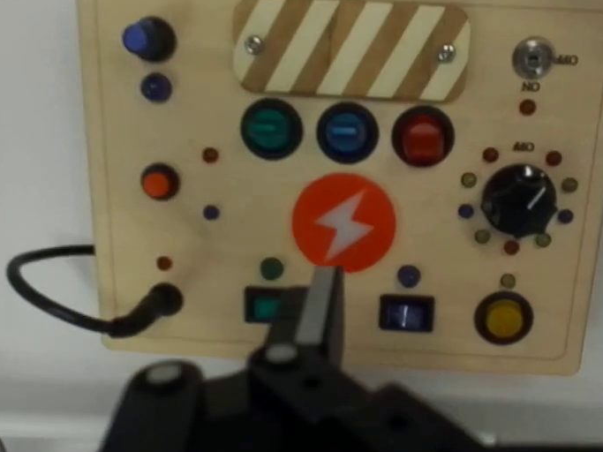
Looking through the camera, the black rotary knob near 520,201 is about twenty-one centimetres away.
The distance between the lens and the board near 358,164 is twenty-four centimetres.
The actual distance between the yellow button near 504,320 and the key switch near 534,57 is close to ten centimetres.
